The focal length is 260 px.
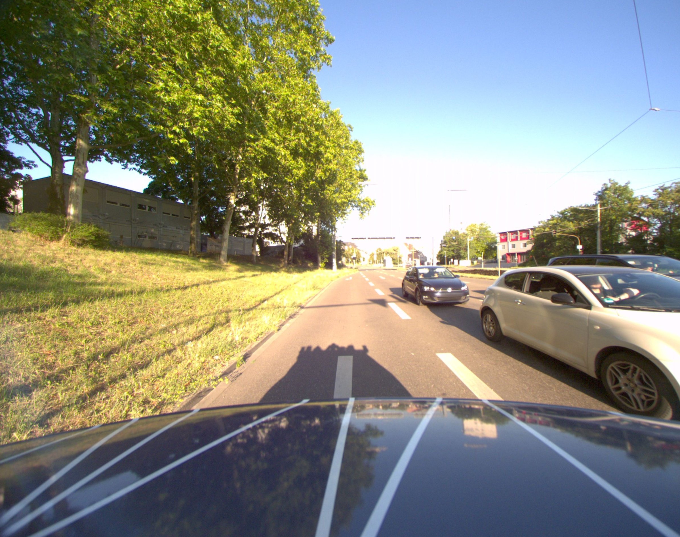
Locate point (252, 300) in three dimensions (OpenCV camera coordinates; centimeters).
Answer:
(-361, 133, 1097)

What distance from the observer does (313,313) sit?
30.7 ft

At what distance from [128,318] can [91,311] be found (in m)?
0.69

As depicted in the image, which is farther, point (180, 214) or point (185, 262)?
point (180, 214)

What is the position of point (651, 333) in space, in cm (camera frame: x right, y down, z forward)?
(297, 62, 231)

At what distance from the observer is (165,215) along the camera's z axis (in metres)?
29.1

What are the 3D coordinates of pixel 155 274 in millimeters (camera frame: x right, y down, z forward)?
(-8075, 250, 11837)

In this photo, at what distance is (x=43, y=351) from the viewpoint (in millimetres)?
4257

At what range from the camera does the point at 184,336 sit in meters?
6.01

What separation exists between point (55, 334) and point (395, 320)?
7.23m

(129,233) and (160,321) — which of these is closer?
(160,321)

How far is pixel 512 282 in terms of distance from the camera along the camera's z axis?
4510 mm

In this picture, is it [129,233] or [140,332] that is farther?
[129,233]

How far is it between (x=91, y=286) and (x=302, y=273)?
2311cm

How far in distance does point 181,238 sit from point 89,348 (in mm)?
29840

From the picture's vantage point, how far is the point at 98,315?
6.05 meters

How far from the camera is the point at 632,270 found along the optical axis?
5.78 meters

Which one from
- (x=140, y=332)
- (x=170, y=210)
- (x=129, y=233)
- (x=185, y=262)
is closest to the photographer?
(x=140, y=332)

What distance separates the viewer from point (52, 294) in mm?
6467

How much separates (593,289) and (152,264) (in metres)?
15.8

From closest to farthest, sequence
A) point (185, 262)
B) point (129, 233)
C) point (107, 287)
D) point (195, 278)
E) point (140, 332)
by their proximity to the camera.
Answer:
point (140, 332) < point (107, 287) < point (195, 278) < point (185, 262) < point (129, 233)

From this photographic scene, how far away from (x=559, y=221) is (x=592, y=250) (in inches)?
304

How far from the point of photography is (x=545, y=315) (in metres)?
3.41
